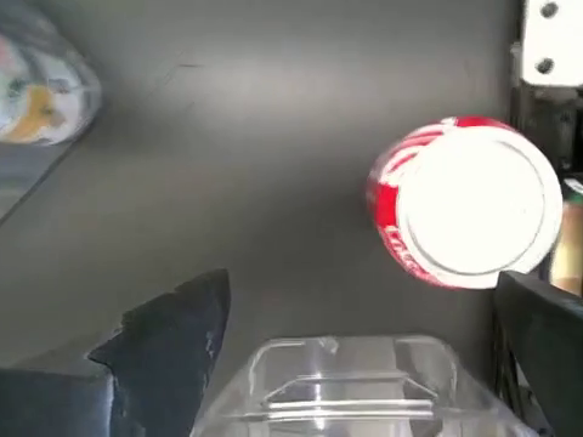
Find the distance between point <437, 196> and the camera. 130mm
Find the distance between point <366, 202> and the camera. 257mm
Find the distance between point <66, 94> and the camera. 249mm
